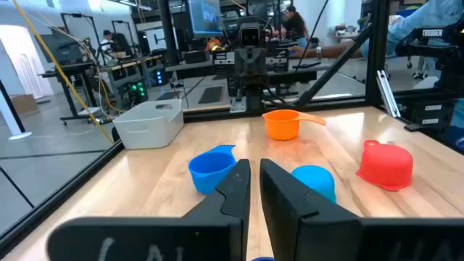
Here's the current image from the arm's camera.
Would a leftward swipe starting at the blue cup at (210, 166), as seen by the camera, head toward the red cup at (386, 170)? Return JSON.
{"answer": "no"}
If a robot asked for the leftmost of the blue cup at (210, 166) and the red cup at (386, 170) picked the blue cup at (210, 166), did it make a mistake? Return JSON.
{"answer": "no"}
